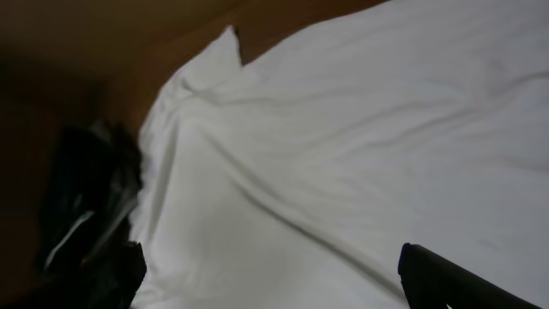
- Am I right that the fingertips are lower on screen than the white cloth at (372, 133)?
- Yes.
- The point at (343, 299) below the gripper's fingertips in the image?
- Yes.
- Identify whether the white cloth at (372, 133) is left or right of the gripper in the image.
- I'm going with right.
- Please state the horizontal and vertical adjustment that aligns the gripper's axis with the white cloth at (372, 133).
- You'd move 11.5 cm right and 4.1 cm down.
